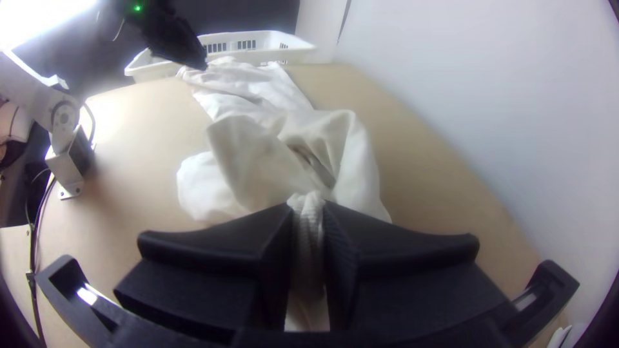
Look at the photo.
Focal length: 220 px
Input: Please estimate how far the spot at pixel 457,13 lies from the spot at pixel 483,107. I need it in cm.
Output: 28.5 cm
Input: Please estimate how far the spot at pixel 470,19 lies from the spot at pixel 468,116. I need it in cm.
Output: 28.7 cm
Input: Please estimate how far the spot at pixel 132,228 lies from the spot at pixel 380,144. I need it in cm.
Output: 38.2 cm
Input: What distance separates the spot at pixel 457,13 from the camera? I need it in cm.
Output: 44.6 cm
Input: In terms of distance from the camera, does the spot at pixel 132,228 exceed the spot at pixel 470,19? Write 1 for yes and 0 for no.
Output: 0
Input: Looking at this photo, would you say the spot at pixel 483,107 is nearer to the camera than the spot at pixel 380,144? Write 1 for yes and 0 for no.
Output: 0
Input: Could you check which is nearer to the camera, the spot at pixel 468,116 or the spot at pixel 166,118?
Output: The spot at pixel 166,118
